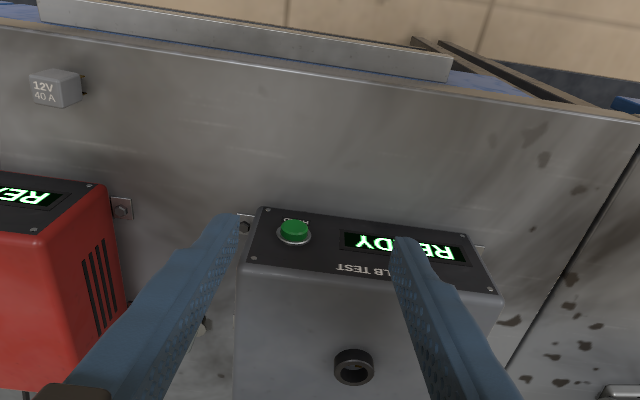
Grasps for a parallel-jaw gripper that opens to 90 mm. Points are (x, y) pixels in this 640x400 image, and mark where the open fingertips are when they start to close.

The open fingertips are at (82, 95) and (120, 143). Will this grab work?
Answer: No

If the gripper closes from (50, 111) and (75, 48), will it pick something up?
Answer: Yes

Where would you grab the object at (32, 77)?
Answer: [[40, 39], [99, 122]]

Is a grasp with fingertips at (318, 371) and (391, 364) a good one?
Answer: Yes

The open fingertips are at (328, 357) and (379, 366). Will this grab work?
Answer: Yes

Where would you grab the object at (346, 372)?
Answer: [[323, 364], [384, 362]]

